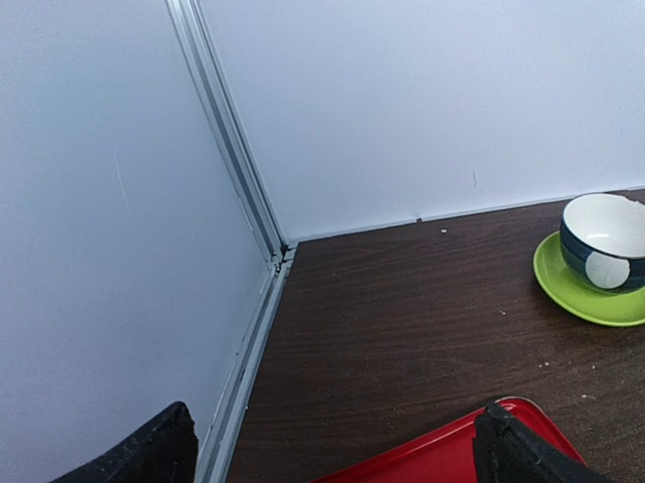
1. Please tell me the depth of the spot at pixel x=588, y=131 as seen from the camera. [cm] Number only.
37.2
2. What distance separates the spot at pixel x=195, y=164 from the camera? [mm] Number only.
369
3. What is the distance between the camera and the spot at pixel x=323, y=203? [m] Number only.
0.494
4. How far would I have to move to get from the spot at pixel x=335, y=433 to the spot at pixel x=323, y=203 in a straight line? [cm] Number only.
33.5
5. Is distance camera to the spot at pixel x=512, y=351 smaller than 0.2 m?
nope
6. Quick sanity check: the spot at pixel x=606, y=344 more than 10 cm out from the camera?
yep
